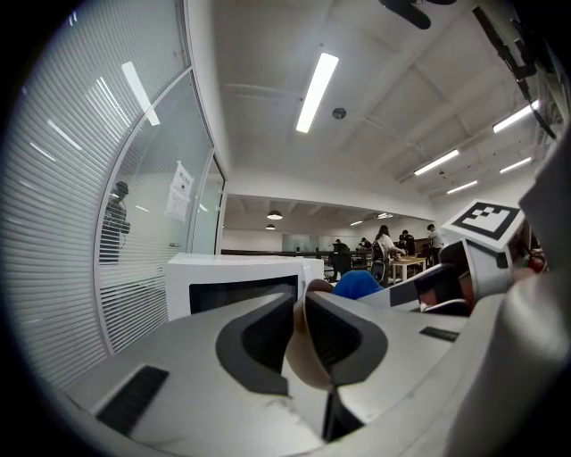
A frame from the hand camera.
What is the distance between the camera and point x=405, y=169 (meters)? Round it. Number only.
3.3
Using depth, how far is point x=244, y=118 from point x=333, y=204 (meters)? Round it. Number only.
2.6
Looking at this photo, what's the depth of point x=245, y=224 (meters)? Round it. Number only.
4.3
